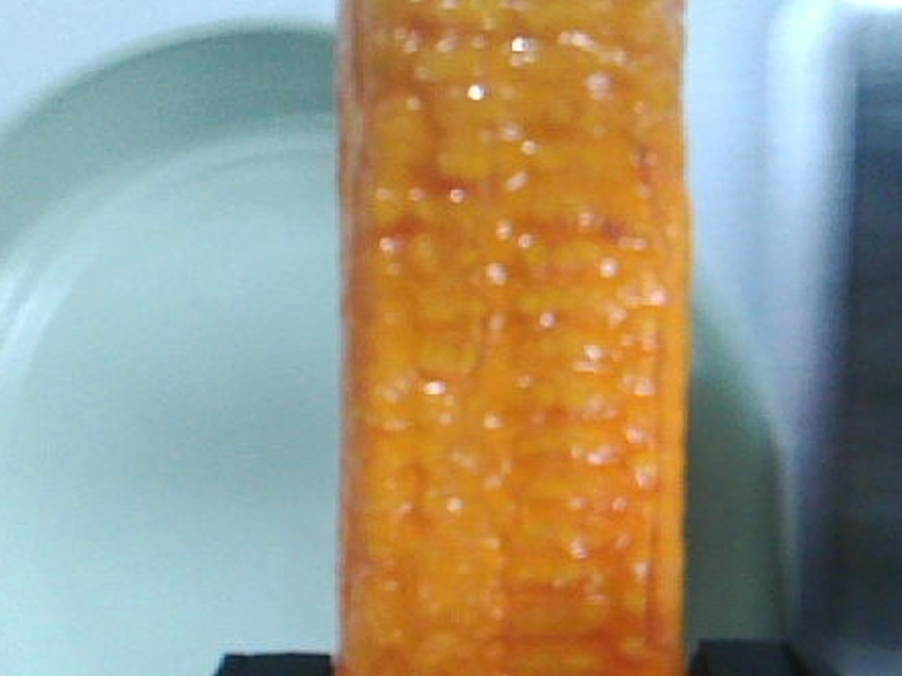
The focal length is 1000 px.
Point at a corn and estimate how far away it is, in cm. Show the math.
Pixel: (517, 256)
Opposite edges: (344, 474), (683, 476)
Size in the image = sqrt((683 - 344)^2 + (476 - 474)^2) = 339 px
Actual size: about 3.6 cm
Distance from the camera = focal length * actual size / size in the image = 1000 * 3.6 / 339 = 10.6 cm
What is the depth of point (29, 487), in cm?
23.1
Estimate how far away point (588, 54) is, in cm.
9.9
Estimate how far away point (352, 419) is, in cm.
10.7
